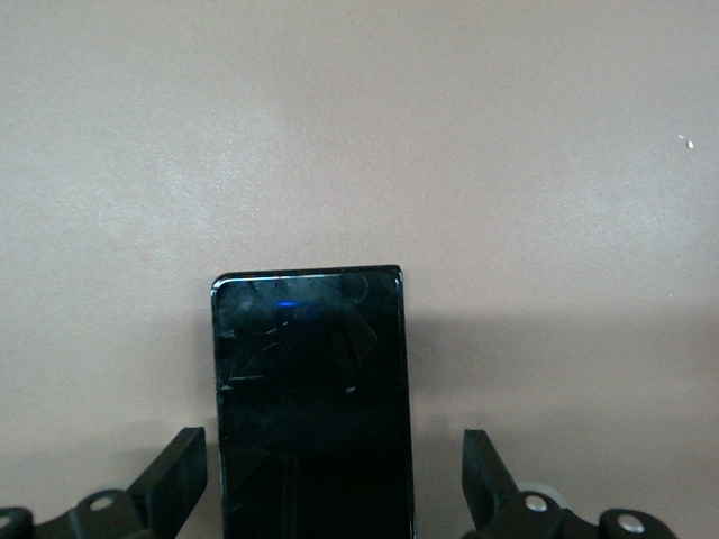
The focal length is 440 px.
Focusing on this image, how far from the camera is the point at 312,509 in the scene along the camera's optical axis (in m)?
0.146

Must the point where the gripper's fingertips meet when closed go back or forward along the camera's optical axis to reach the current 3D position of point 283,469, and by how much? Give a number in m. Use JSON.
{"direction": "back", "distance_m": 0.018}

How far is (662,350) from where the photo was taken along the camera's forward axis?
0.192 m

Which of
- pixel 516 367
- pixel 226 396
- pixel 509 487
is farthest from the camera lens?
pixel 516 367

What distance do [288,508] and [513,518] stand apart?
0.261 ft

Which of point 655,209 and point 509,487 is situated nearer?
point 509,487

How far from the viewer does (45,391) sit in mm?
156

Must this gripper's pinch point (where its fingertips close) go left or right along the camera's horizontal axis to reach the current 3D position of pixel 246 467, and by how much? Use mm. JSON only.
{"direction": "left", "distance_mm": 29}

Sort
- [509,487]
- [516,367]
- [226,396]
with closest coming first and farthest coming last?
[509,487], [226,396], [516,367]

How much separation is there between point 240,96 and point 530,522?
0.537 feet

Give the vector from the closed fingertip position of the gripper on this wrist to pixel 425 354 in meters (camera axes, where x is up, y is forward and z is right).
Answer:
(0.030, 0.011, 0.035)

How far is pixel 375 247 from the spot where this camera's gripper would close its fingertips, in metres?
0.075

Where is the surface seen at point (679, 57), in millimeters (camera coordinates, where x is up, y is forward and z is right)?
(96, 192, 141)

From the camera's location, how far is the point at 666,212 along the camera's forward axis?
19.2 cm

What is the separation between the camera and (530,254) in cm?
18.2

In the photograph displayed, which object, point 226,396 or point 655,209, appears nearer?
point 226,396

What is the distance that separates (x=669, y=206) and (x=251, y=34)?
19.1cm

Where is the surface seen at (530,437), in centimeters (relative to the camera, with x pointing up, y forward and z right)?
(-6.9, 18.2, 7.1)

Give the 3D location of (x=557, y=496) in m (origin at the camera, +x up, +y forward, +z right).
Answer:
(-0.093, 0.180, 0.081)

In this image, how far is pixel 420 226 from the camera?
0.574ft

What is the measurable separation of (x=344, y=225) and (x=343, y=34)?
7.5 cm

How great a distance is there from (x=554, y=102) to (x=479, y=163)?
0.043 metres

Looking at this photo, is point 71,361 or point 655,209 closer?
point 71,361

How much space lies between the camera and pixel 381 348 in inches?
5.90

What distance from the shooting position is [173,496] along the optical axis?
0.409 feet

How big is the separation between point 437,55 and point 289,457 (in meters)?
0.163

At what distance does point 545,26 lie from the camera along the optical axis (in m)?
0.182
